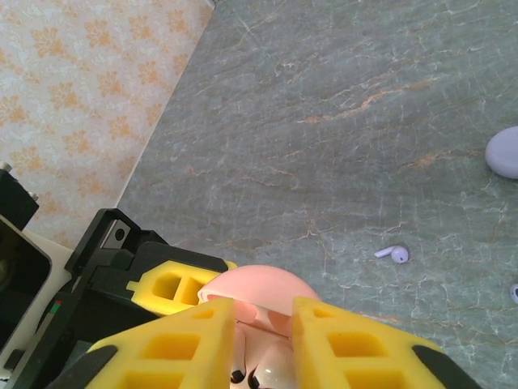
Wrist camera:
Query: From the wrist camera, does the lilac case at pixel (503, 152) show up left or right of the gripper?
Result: right
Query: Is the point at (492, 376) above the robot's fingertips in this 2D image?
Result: no
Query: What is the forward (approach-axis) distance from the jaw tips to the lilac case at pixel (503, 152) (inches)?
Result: 7.9
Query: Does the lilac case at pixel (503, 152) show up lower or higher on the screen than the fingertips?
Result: higher
